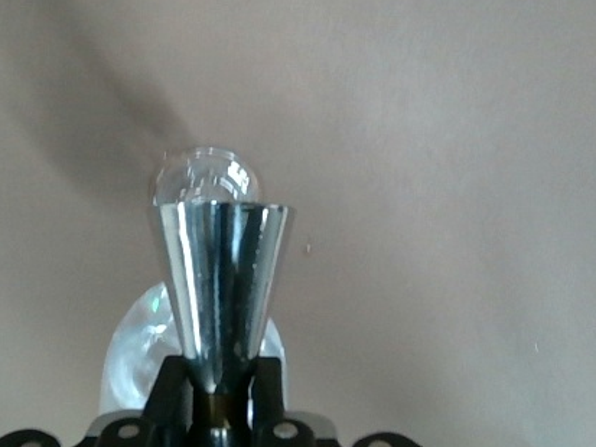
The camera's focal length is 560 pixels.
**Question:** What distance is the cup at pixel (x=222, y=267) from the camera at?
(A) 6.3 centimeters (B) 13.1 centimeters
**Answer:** (B)

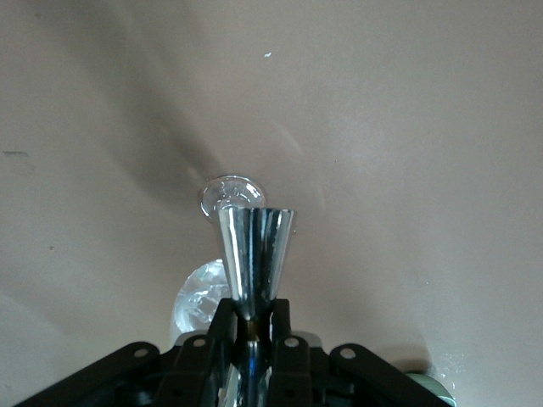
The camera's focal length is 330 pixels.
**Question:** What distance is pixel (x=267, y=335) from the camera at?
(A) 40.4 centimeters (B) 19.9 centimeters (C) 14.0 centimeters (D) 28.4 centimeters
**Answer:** (C)

